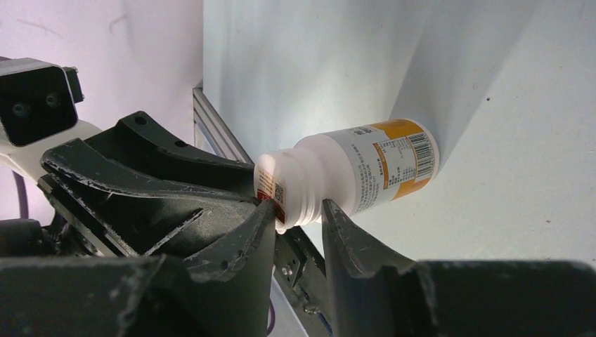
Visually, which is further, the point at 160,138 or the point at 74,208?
the point at 160,138

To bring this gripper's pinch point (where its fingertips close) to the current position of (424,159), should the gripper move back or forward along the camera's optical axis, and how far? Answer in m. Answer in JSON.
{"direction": "forward", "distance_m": 0.027}

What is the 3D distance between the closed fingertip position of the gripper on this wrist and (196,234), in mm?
63

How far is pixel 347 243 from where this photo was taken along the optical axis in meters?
0.09

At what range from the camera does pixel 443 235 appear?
0.20 m

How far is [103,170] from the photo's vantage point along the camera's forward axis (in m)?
0.16

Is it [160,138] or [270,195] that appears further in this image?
[160,138]

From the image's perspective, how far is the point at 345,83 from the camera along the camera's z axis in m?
0.24

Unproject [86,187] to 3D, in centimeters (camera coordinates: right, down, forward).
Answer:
(-11.8, 1.0, 16.5)

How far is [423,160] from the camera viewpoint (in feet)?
0.57

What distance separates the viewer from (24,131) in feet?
0.57

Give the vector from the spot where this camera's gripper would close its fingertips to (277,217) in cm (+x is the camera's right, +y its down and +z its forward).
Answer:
(-1.0, 0.5, -0.7)

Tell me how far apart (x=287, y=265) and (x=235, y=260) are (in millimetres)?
321

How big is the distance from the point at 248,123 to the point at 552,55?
336 mm

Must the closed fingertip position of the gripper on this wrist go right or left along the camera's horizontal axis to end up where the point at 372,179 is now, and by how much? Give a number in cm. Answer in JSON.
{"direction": "right", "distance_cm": 3.7}

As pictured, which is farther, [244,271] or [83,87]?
[83,87]

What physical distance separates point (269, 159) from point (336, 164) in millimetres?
32

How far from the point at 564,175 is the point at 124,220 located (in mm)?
225

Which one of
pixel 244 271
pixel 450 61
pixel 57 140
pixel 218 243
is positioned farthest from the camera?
pixel 57 140

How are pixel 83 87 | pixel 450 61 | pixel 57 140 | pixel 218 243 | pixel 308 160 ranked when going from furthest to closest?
pixel 83 87 > pixel 57 140 > pixel 450 61 > pixel 308 160 > pixel 218 243

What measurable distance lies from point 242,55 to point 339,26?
0.18 metres

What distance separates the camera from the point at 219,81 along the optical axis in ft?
1.52

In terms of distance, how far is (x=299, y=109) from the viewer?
303 mm

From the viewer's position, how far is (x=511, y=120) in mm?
148

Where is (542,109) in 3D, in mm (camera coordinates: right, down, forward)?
(111, -28, 137)

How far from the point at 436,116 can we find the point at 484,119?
2.8 centimetres

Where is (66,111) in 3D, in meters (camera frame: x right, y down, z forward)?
(-0.152, -0.038, 0.194)
